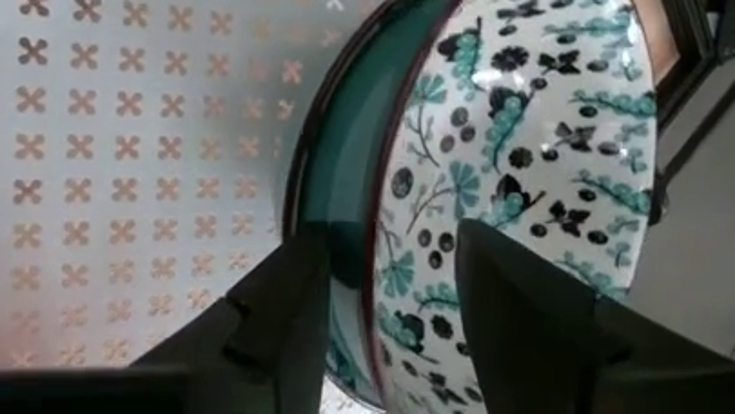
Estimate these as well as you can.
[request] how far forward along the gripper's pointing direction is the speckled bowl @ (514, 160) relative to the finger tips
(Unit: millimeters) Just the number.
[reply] 69
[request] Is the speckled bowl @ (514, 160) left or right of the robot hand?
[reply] right
